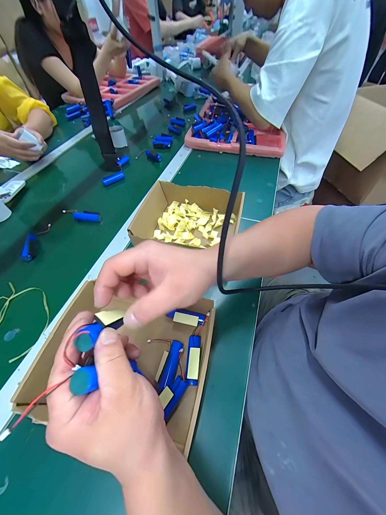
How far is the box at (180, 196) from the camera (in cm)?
44.0
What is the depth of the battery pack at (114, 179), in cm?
58.3
